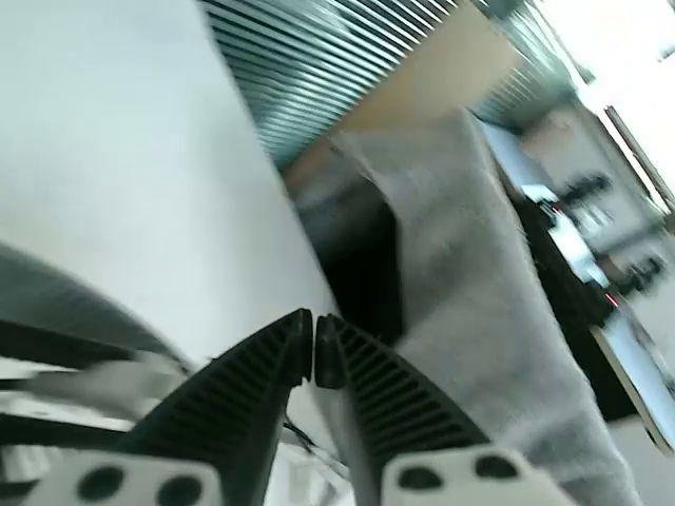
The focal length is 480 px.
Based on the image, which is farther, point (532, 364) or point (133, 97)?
point (133, 97)

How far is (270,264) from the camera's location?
22.52 inches

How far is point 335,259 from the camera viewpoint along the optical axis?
0.667m

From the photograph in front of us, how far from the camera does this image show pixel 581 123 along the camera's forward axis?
2.116 m

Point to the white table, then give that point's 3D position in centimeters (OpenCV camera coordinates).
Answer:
[117,158], at (-22.6, -9.3, 50.6)

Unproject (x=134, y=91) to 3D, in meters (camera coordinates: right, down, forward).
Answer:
(-0.237, -0.186, 0.575)

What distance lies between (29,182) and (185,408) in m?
0.421

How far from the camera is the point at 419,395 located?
9.6 cm

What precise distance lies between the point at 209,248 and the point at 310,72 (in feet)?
2.005

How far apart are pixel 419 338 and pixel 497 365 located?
71 millimetres

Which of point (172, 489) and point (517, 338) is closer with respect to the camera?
point (172, 489)

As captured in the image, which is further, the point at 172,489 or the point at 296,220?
the point at 296,220

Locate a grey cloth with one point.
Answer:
(475, 265)

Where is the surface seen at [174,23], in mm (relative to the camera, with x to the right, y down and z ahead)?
(-230, -325, 702)

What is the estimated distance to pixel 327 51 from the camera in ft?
3.189

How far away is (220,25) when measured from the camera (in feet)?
2.656

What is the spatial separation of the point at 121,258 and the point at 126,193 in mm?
80

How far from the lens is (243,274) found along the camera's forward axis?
0.535m

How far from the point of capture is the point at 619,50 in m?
1.930
